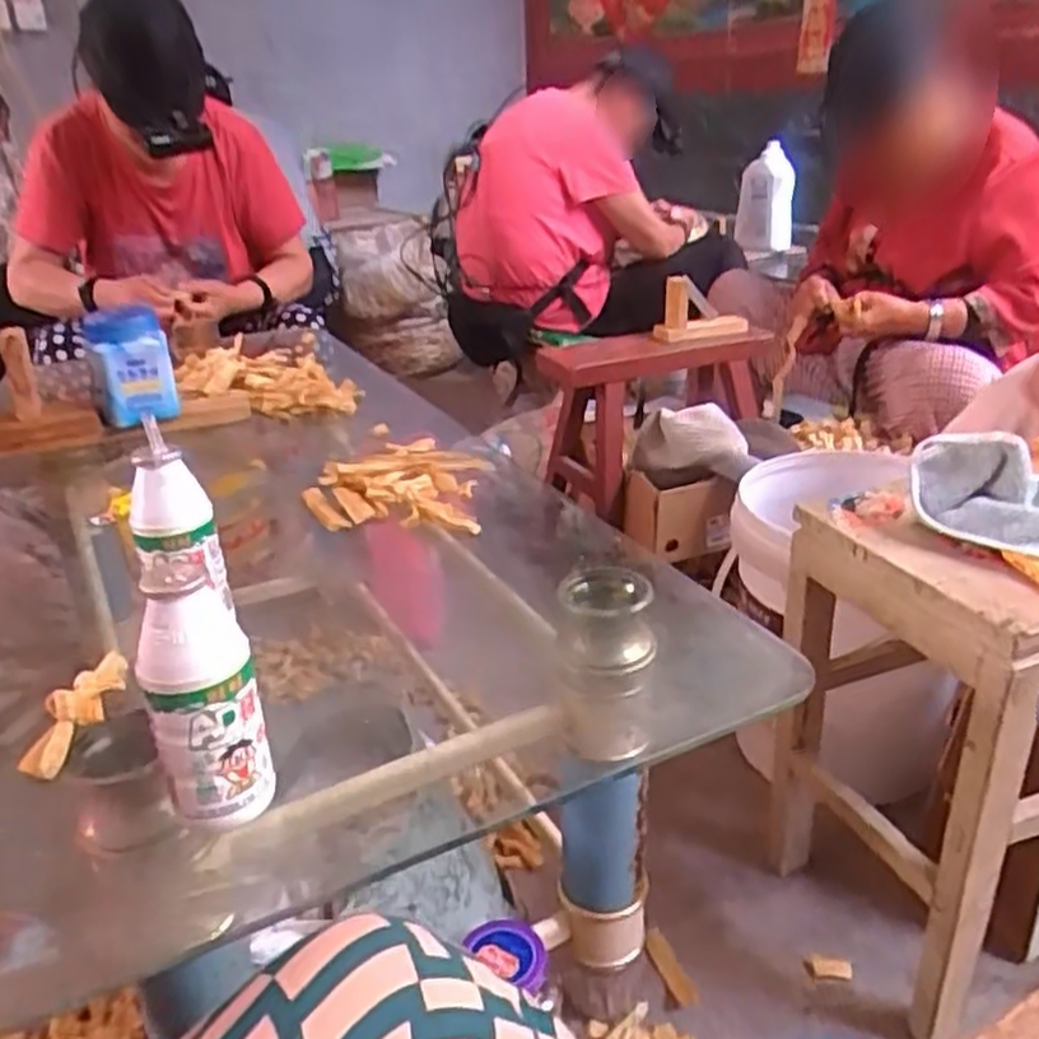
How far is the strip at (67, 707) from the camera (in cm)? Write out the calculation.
Endpoints: (121, 654), (22, 773)
Actual span ≈ 9.5 cm
Span in the image = √((121 − 22)² + (773 − 654)²) = 155 px
Focal length ≈ 900 px
Distance = focal length × actual span ÷ span in the image = 900 × 9.5 ÷ 155 = 55.2 cm
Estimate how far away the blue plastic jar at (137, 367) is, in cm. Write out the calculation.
Endpoints: (115, 308), (139, 426)
Actual span ≈ 13.8 cm
Span in the image = √((139 − 115)² + (426 − 308)²) = 120 px
Distance = focal length × actual span ÷ span in the image = 900 × 13.8 ÷ 120 = 103.5 cm
